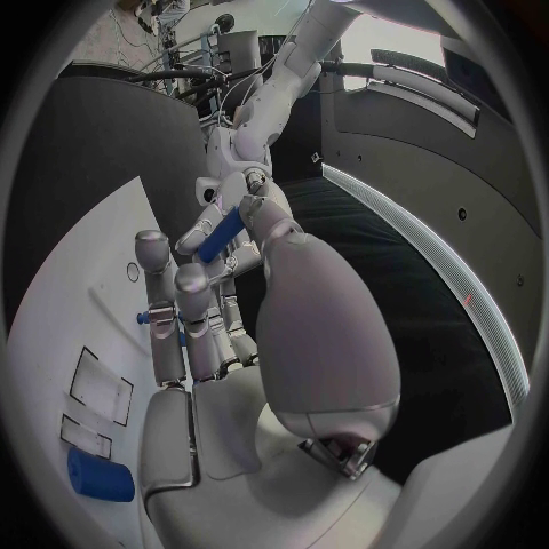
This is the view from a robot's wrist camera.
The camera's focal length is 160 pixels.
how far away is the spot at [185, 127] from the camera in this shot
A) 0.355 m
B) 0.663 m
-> A)
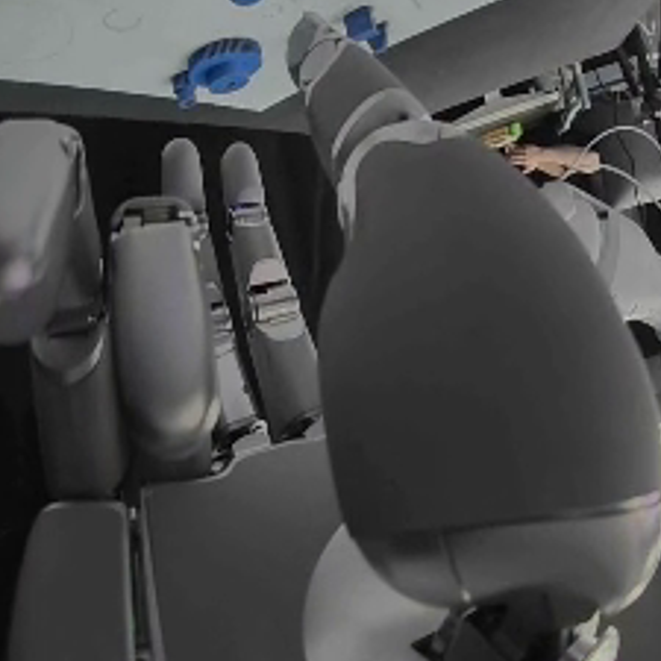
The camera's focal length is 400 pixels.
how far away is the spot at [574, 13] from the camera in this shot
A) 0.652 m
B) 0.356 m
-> B)
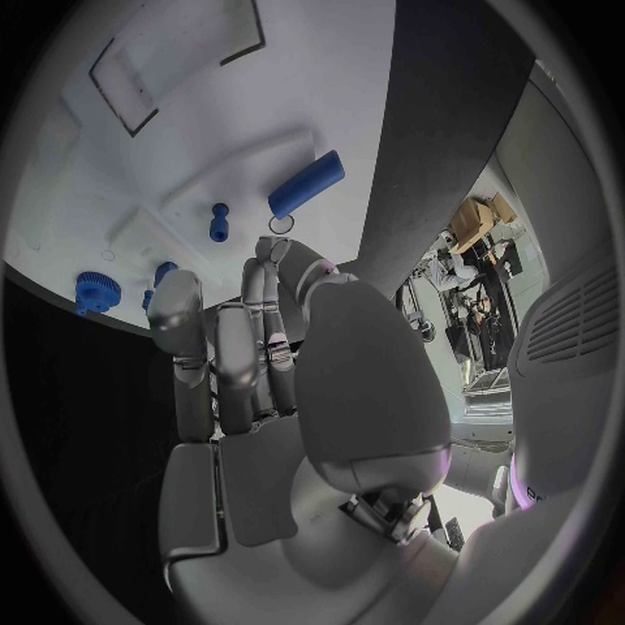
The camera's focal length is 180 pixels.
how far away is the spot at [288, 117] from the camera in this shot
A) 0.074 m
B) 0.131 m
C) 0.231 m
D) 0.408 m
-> A)
